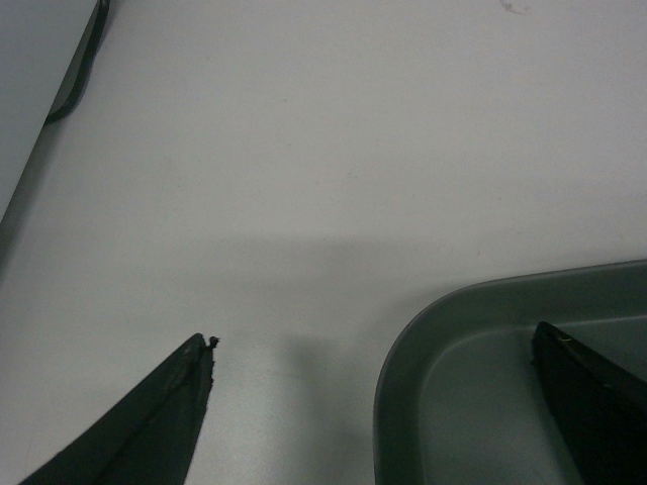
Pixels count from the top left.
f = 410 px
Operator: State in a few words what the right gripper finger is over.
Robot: the dark tray
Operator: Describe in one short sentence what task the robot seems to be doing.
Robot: The gripper seems to be positioned at the rim of a tray, perhaps to grasp it.
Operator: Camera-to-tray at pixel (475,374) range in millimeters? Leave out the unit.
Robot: 105
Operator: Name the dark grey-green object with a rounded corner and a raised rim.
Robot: a tray
